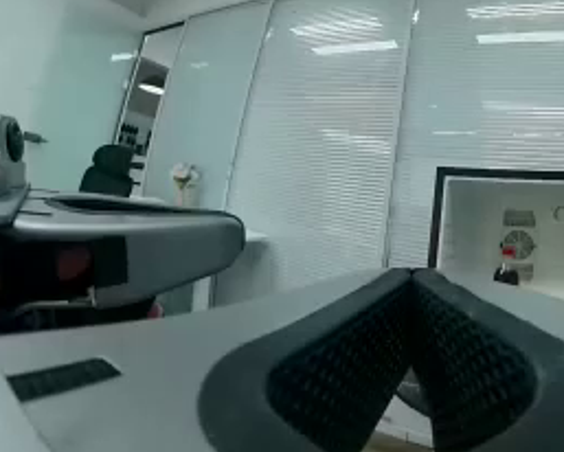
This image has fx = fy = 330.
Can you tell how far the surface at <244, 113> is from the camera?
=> 82.3 inches
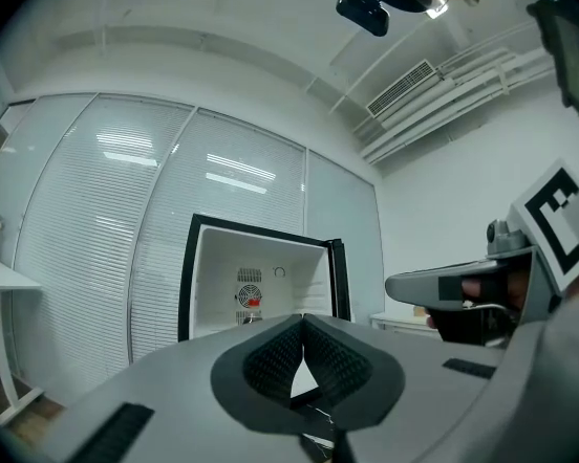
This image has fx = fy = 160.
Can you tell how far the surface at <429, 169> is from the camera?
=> 57.7 inches
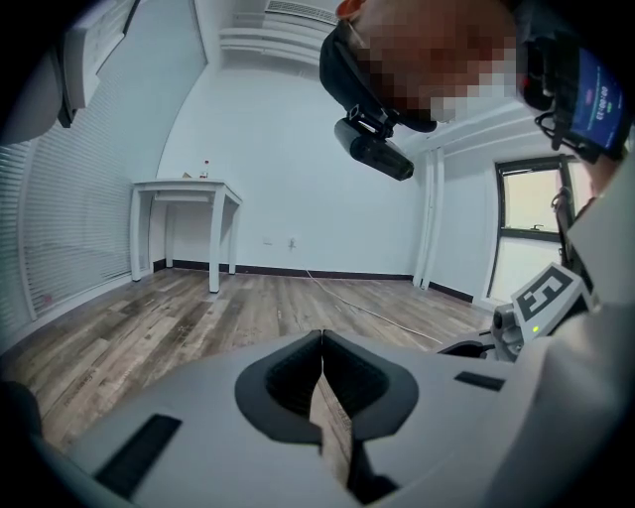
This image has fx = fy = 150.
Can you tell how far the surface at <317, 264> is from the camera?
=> 67.4 inches
